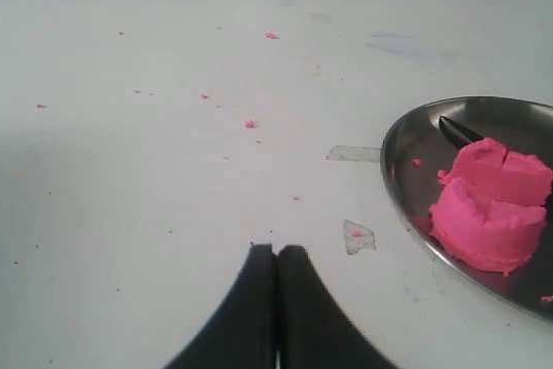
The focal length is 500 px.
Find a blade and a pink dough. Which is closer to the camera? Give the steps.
Blade: pixel (455, 131), depth ≈ 44.8 cm
Pink dough: pixel (505, 175), depth ≈ 36.7 cm
Comparison: 36.7 < 44.8
Closer to the camera: pink dough
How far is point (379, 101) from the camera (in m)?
0.49
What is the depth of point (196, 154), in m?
0.40
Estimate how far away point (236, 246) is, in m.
0.32
